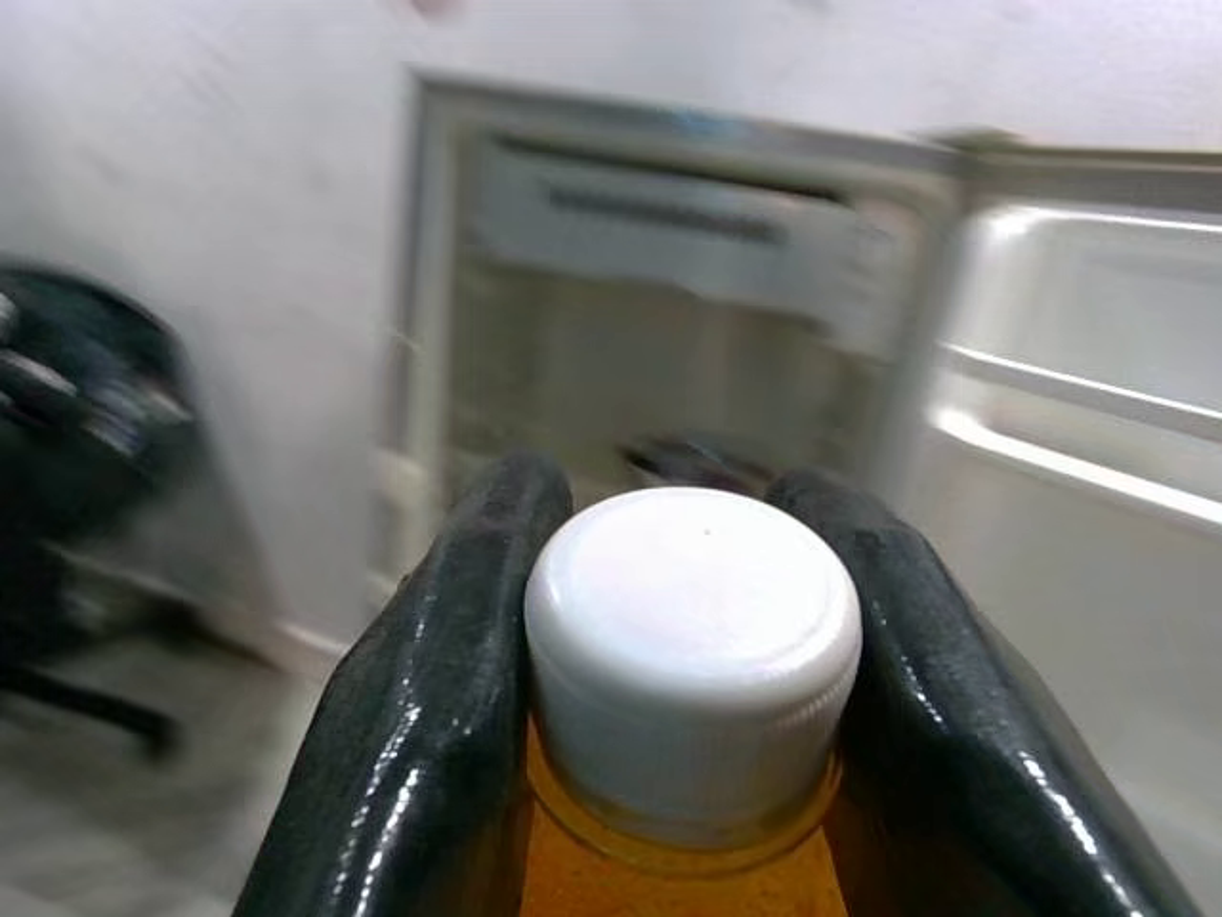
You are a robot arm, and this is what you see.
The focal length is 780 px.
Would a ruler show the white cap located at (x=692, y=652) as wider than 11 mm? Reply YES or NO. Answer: YES
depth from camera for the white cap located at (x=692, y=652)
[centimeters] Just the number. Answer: 5.8
